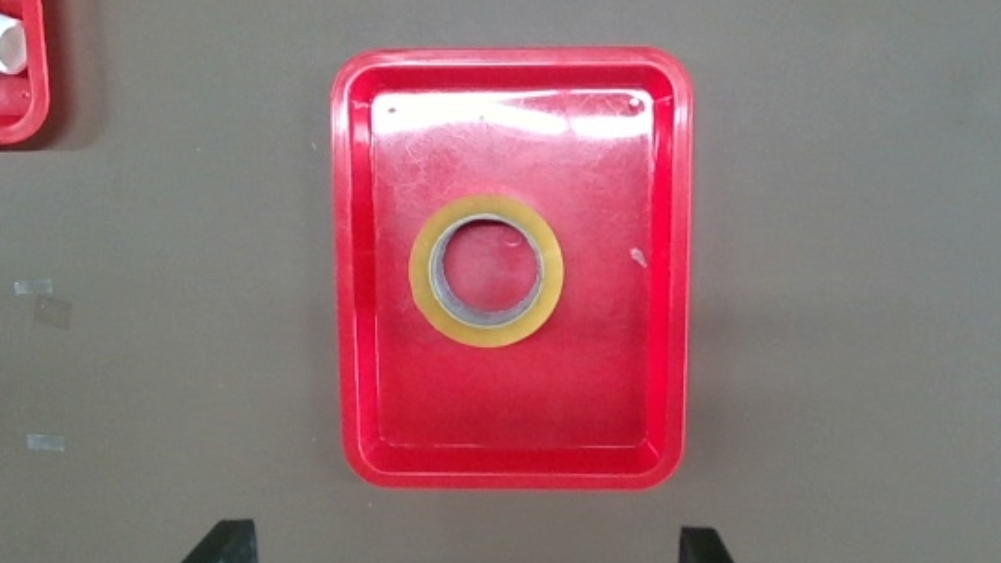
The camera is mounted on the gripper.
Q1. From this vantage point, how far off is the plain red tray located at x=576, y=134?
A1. About 55.7 cm.

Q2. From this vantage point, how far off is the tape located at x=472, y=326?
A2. About 52.7 cm.

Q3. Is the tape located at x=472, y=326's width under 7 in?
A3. Yes

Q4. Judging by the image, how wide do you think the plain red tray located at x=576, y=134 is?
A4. 26.3 cm wide.

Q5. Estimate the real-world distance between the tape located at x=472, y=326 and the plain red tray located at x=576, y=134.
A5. It's about 16.9 cm.

